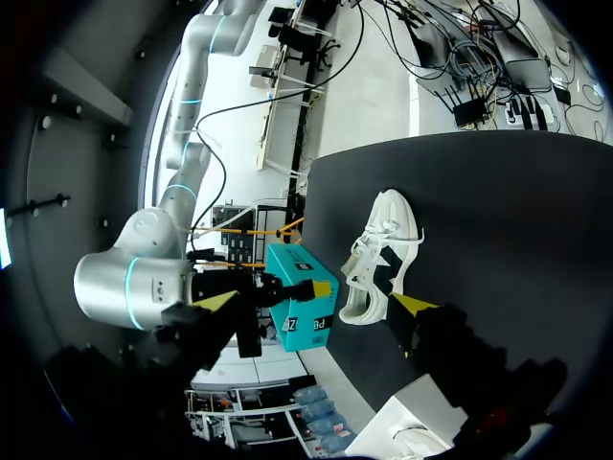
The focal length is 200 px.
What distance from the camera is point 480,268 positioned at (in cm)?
22.6

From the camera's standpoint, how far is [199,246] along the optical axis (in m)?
2.845

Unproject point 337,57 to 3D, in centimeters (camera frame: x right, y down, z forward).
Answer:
(38.3, -245.6, 217.4)

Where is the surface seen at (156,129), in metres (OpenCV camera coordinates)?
(-2.326, -1.429, 2.106)

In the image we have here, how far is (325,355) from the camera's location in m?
2.193

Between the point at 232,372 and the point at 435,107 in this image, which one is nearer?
the point at 435,107

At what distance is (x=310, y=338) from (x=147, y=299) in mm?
588

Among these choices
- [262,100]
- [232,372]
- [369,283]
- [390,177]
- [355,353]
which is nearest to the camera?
[369,283]

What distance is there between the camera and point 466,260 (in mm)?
252

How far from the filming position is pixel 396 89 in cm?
129.0

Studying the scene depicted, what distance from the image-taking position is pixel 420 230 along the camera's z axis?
1.146ft

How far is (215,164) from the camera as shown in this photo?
111.05 inches

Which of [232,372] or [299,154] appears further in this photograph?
[299,154]

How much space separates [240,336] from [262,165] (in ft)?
8.959

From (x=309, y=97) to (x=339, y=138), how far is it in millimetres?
1627

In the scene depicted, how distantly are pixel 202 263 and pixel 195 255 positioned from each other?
22.0 centimetres

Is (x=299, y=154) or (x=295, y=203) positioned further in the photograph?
(x=299, y=154)

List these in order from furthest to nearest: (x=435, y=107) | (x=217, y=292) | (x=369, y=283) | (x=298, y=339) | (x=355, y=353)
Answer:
(x=435, y=107) > (x=298, y=339) > (x=355, y=353) > (x=369, y=283) > (x=217, y=292)

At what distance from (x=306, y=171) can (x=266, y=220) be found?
108.4cm

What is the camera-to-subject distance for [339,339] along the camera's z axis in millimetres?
583

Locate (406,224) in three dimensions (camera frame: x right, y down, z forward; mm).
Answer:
(165, -1, 323)

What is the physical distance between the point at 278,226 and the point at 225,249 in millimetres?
1001

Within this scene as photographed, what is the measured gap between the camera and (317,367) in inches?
92.01
